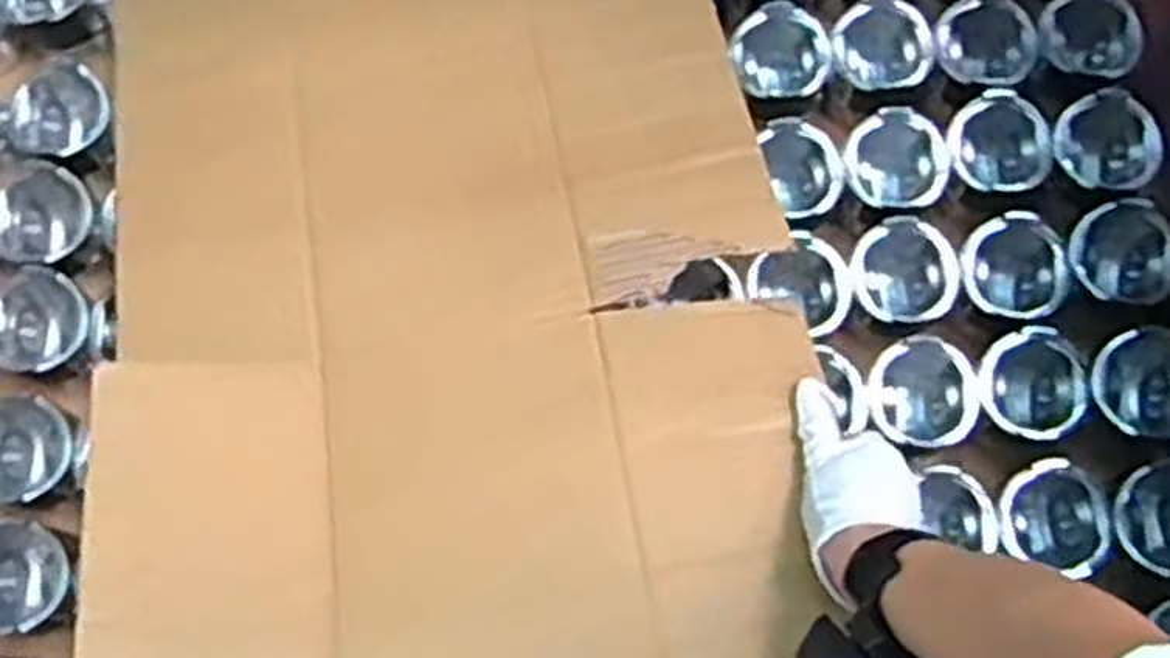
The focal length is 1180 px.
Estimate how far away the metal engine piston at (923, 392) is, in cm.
89.5
